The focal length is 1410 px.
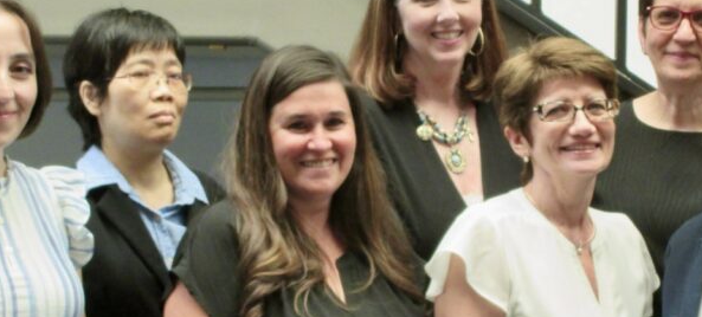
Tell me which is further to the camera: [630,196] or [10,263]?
[630,196]

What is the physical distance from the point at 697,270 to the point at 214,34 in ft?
6.68

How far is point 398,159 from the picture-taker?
2834mm

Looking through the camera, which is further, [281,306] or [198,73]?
[198,73]

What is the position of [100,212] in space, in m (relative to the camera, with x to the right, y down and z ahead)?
(-0.48, 0.10, 2.72)

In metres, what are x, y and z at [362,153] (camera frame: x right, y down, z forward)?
(0.02, -0.01, 2.57)

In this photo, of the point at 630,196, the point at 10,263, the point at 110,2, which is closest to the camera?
the point at 10,263

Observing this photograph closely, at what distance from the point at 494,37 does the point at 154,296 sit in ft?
3.04

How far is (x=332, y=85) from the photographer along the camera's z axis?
8.11ft

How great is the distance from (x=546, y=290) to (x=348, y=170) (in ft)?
1.34

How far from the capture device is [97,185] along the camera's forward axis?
275 centimetres

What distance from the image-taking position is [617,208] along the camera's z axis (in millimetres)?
2777

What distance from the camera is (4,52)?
2.33 metres

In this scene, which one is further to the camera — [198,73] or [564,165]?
[198,73]

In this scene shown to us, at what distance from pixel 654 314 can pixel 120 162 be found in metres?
1.09

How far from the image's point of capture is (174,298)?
237 centimetres

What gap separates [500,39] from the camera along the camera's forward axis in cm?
304

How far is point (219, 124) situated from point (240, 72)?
364 mm

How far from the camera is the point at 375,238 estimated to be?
2.53 metres

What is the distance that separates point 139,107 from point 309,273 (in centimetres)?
60

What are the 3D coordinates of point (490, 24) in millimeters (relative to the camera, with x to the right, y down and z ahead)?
(300, -289, 3025)

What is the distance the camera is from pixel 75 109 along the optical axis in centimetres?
290

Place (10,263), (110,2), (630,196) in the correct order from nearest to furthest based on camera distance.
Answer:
(10,263) < (630,196) < (110,2)
